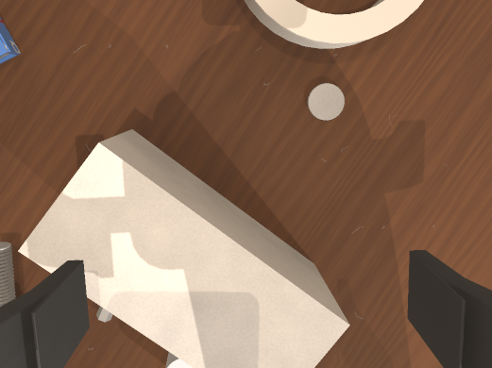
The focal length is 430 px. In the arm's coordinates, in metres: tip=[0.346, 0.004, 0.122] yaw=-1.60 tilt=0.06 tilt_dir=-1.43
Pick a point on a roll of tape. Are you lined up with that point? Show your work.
Roll of tape: pixel (338, 28)
Spot straight below the gripper: (241, 251)
Gap right in the image ≈ 0.051 m
Gap up in the image ≈ 0.092 m
Image right, in the arm's axes = (cos(yaw), sin(yaw)) = (cos(-1.60), sin(-1.60)) = (-0.029, -1.000)
Image up, in the arm's axes = (-sin(yaw), cos(yaw)) = (1.000, -0.029)
Move = gap right · image right + gap up · image up = 0.051 · (-0.029, -1.000) + 0.092 · (1.000, -0.029) = (0.091, -0.054) m
Goal = tip + move = (0.346, 0.004) + (0.091, -0.054) = (0.437, -0.050) m
Length of the move = √(0.091² + (-0.054)²) = 0.106 m
Lined up (within 0.02 m)? 0.106 ≥ 0.02, so no
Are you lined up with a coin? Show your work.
Coin: pixel (326, 101)
Spot straight below the gripper: (241, 251)
Gap right in the image ≈ 0.051 m
Gap up in the image ≈ 0.058 m
Image right, in the arm's axes = (cos(yaw), sin(yaw)) = (cos(-1.60), sin(-1.60)) = (-0.029, -1.000)
Image up, in the arm's axes = (-sin(yaw), cos(yaw)) = (1.000, -0.029)
Move = gap right · image right + gap up · image up = 0.051 · (-0.029, -1.000) + 0.058 · (1.000, -0.029) = (0.057, -0.053) m
Goal = tip + move = (0.346, 0.004) + (0.057, -0.053) = (0.403, -0.049) m
Length of the move = √(0.057² + (-0.053)²) = 0.078 m
Lined up (within 0.02 m)? 0.078 ≥ 0.02, so no
